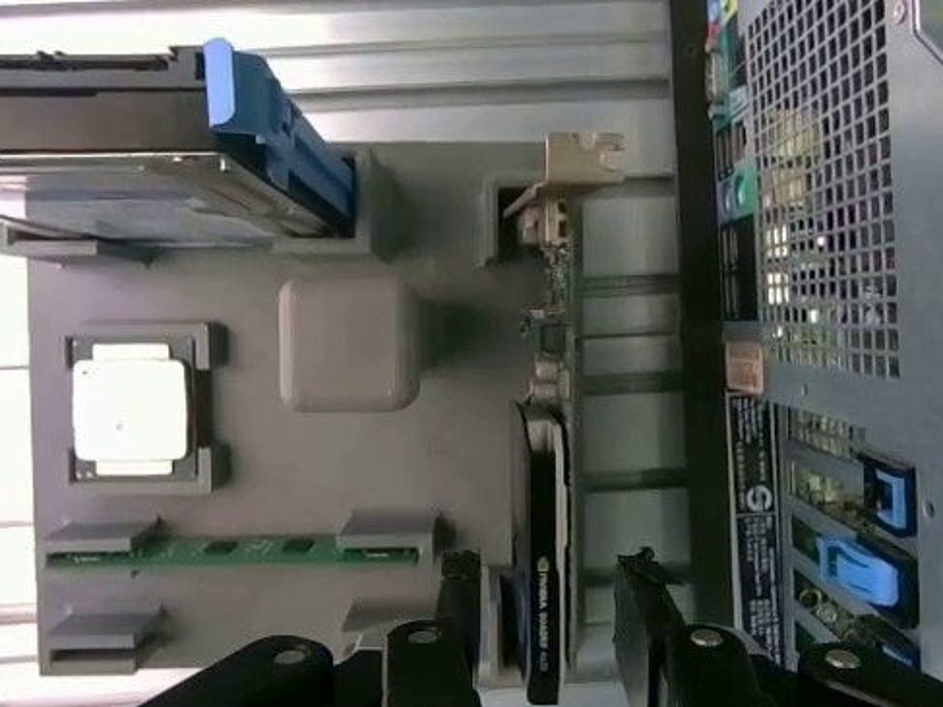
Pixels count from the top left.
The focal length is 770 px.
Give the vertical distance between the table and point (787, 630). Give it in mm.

23 millimetres

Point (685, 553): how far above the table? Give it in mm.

0 millimetres

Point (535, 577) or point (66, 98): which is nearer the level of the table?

point (535, 577)

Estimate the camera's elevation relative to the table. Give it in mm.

310 millimetres

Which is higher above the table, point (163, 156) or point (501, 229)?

point (163, 156)

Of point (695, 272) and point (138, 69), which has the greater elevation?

point (138, 69)

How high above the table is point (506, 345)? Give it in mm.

0 millimetres

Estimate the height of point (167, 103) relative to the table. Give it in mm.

157 millimetres

